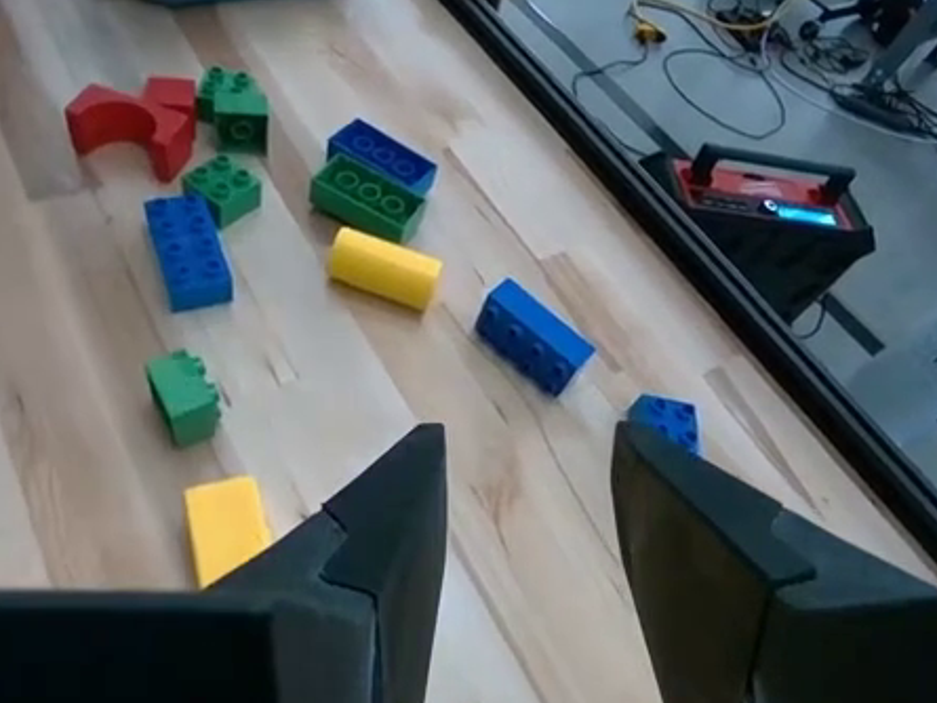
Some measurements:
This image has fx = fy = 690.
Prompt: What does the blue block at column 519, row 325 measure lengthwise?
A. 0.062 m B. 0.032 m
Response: A

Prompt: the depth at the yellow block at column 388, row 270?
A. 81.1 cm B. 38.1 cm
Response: B

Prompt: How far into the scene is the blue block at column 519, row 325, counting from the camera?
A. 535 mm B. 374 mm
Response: B

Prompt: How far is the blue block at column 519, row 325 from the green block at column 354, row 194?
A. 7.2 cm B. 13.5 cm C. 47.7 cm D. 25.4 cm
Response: B

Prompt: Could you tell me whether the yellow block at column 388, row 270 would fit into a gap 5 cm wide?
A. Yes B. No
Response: A

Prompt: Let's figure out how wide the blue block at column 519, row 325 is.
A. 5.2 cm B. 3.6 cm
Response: B

